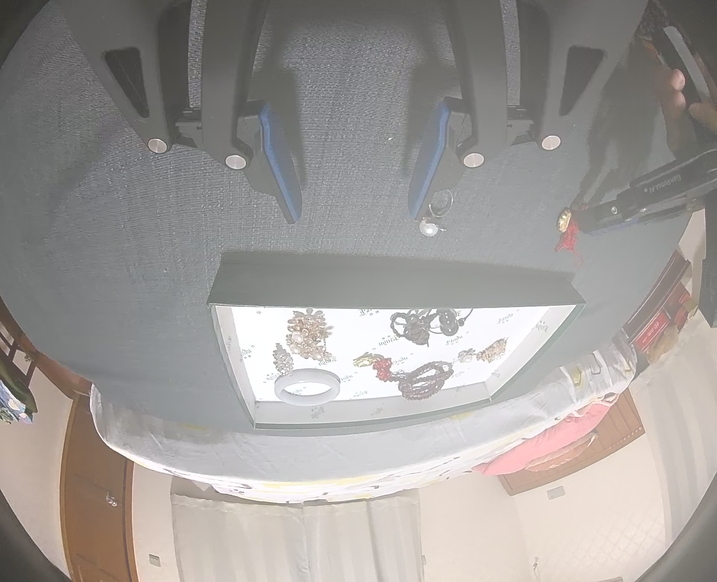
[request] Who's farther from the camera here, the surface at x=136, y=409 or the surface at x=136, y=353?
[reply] the surface at x=136, y=409
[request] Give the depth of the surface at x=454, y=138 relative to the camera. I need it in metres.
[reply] ~0.069 metres
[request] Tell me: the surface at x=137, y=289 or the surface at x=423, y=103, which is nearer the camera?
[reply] the surface at x=423, y=103
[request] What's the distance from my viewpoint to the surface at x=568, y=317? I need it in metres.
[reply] ~0.230 metres
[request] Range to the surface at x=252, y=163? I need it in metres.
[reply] ~0.077 metres
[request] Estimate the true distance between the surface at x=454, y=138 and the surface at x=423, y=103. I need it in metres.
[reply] ~0.064 metres
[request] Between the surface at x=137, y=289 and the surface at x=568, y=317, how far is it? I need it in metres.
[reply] ~0.400 metres
